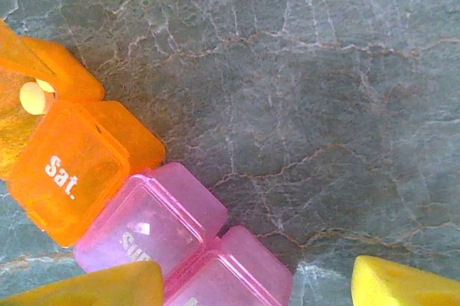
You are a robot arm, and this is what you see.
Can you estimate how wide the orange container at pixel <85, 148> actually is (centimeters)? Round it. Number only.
3

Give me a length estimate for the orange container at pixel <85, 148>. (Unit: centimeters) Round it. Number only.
4

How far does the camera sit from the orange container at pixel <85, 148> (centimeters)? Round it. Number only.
9

